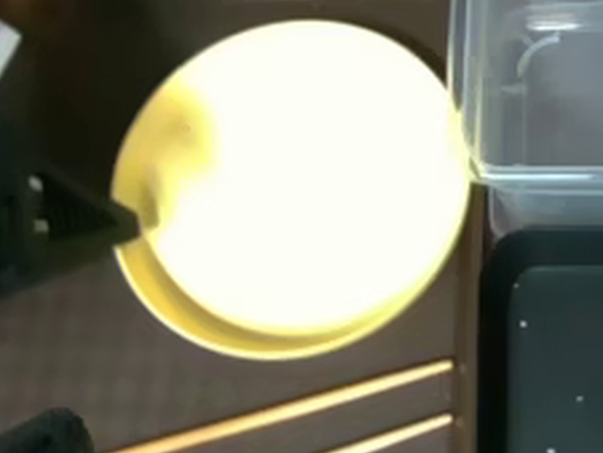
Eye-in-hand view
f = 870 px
1. Is the point at (464,138) at less than 30 in from the camera?
yep
2. Which is further into the scene, the point at (28,215) or the point at (12,331)?
the point at (12,331)
3. For this image, determine the depth of the point at (357,274). [inches]
17.9 in
4. How far off is the point at (389,285) from whoever took this picture, in inches?
17.5 in
5. Determine whether the point at (408,253) is located at a distance greater than 40 in from the camera.
nope
